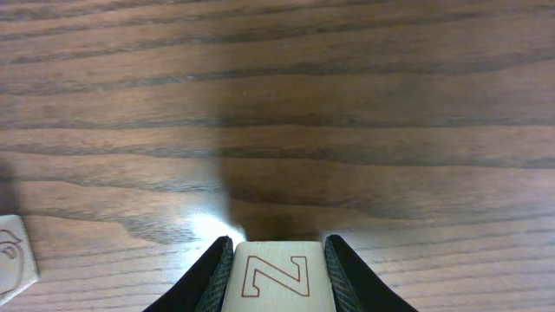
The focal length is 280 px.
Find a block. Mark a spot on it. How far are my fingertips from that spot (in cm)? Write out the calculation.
Where the fingertips would meet: at (274, 258), depth ≈ 9.5 cm
Block: at (278, 282), depth ≈ 8.0 cm
Forward = object depth − fingertip depth = 8.0 − 9.5 = -1.5 cm
Right of the fingertips ≈ 0.1 cm
Down from the fingertips ≈ 0.2 cm
Distance = √(forward² + right² + down²) = √((-1.5)² + 0.1² + 0.2²) = 1.5 cm
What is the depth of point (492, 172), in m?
0.098
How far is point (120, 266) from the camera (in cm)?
11.5
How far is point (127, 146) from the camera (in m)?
0.105
